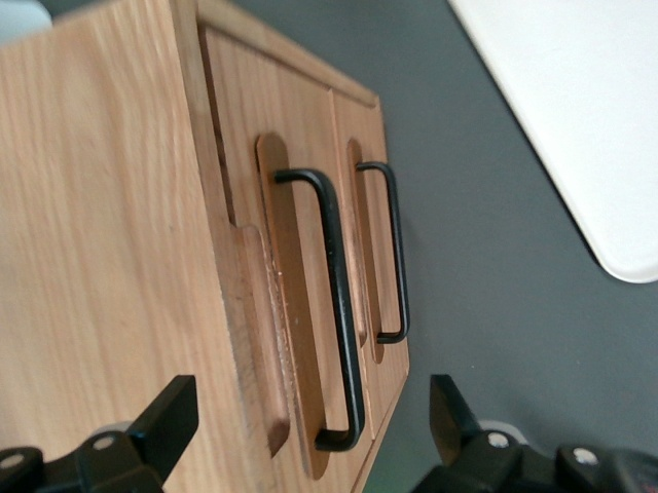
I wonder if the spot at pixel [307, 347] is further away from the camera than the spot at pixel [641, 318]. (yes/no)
no

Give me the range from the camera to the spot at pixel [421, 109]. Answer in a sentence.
It's 45.3 centimeters away.

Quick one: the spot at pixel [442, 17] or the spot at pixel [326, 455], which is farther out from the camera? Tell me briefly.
Probably the spot at pixel [442, 17].

